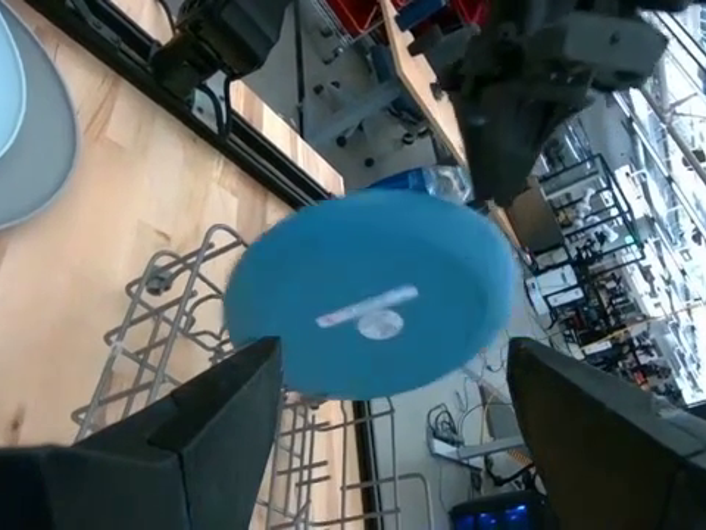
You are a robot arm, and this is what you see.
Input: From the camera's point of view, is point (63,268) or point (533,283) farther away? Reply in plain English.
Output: Point (533,283) sits farther back.
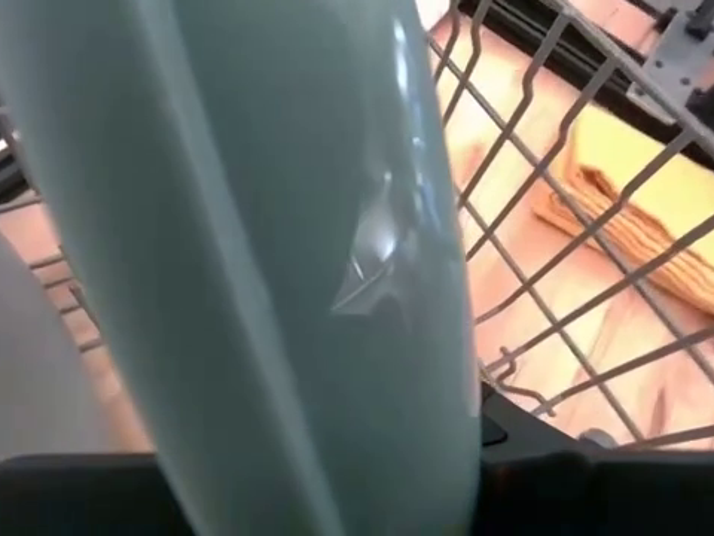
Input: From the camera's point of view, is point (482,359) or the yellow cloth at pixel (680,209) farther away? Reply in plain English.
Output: The yellow cloth at pixel (680,209) sits farther back.
